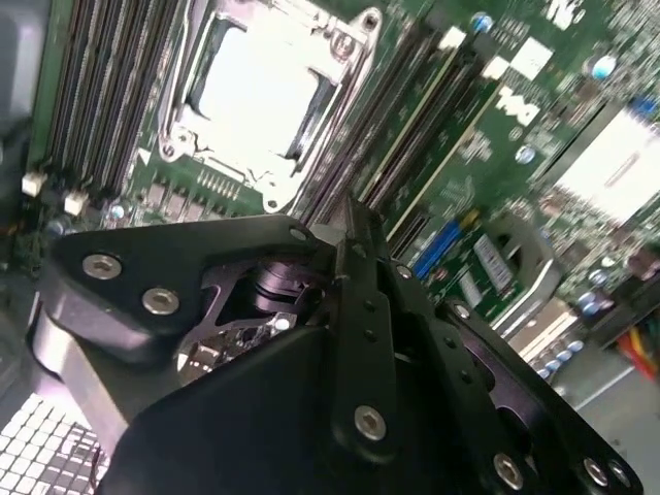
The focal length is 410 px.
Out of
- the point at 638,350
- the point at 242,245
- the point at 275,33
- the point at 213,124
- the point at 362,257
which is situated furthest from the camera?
the point at 638,350

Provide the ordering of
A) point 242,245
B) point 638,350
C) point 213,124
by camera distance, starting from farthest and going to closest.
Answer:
point 638,350
point 213,124
point 242,245

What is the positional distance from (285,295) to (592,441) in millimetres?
82

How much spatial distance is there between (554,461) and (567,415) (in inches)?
0.59

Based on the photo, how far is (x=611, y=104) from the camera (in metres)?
0.176

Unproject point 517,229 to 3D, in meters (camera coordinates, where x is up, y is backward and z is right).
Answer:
(0.006, -0.169, 0.078)

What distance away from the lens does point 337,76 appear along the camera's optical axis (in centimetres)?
17.3

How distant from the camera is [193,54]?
17.1cm

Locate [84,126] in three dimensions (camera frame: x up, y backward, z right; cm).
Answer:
(5.5, -18.9, -11.4)

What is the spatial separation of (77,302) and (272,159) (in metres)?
0.136

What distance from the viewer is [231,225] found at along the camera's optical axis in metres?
0.105

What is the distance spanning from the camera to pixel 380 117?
184 millimetres

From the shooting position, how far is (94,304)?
0.066m

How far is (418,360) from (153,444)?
0.201 feet

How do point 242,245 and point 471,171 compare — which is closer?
point 242,245

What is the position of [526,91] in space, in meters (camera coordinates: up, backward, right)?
(0.067, -0.177, 0.087)

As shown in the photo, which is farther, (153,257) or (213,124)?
(213,124)

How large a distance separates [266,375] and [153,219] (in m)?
0.170

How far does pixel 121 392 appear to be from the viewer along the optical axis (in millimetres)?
65

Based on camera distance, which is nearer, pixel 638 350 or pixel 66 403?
pixel 66 403

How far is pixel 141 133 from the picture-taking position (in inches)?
7.61

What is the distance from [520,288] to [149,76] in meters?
0.177

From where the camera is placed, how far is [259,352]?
78mm
